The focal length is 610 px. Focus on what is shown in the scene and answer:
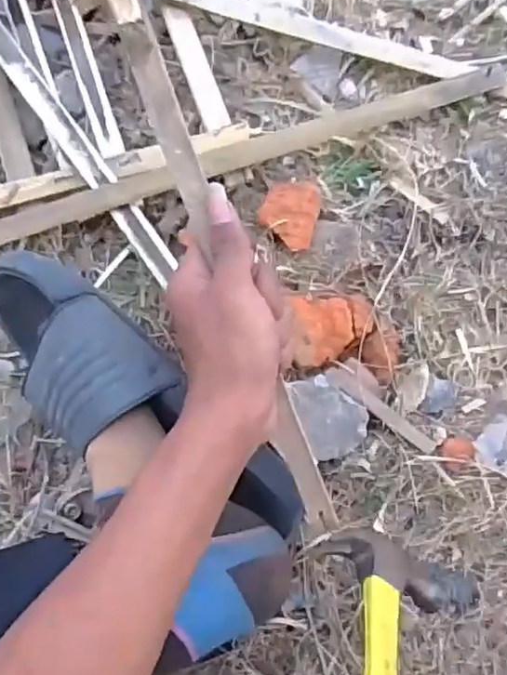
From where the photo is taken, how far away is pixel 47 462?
0.451m

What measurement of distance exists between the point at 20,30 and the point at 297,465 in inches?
15.64

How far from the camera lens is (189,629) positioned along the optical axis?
350 millimetres

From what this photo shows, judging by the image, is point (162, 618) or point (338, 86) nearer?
point (162, 618)

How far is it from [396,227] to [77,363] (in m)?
0.270

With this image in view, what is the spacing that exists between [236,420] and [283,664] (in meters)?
0.210

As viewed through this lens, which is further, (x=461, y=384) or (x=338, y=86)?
(x=338, y=86)

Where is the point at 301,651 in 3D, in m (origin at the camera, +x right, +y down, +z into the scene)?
(0.034, 0.221, 0.413)

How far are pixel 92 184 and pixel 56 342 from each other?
0.141m

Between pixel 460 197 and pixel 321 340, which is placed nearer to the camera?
pixel 321 340

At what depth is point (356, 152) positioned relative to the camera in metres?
0.505

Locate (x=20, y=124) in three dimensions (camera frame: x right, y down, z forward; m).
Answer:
(-0.177, -0.160, 0.494)

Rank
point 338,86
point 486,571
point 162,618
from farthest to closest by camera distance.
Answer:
point 338,86 > point 486,571 > point 162,618

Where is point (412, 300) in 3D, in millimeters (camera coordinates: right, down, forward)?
(123, -27, 473)

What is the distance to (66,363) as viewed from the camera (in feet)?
1.254

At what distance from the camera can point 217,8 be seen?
505 millimetres

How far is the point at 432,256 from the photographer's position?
486 millimetres

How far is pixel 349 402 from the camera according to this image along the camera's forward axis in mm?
442

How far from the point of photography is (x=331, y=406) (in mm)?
442

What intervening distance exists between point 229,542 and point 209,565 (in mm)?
19

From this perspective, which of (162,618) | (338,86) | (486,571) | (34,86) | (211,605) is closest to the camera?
(162,618)

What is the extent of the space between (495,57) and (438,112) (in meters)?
0.071

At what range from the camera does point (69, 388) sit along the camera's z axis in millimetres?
385
